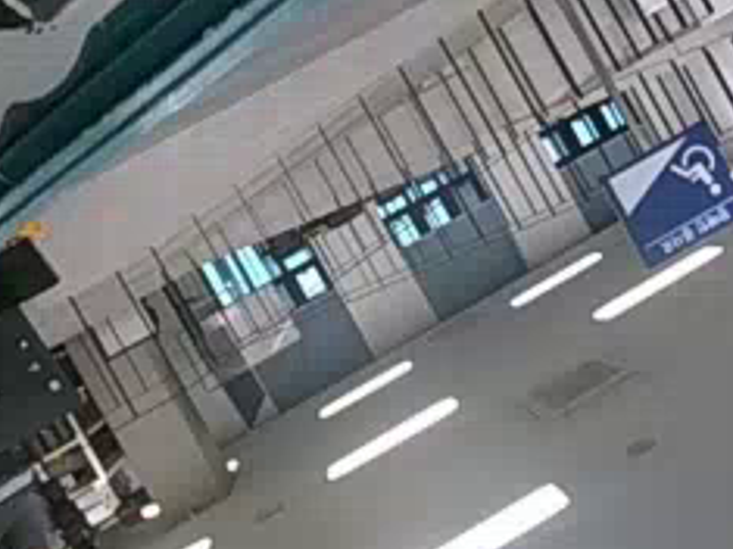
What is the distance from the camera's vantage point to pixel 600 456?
383.8 centimetres

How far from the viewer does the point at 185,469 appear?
256.69 inches

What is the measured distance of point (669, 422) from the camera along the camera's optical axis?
12.346 feet

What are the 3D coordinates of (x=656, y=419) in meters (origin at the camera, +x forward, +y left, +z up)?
(3.879, -1.628, -0.817)

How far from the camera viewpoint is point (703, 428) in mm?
3529

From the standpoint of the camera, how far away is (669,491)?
3.200 meters

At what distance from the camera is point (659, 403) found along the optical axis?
13.162ft

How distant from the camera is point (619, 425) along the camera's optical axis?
4.041m

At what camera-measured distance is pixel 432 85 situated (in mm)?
5020

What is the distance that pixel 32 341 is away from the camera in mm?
3528

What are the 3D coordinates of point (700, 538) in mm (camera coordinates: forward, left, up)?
(2790, -1342, -1064)

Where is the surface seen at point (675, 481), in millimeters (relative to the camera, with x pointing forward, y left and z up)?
(3237, -1444, -973)

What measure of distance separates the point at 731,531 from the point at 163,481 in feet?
16.909
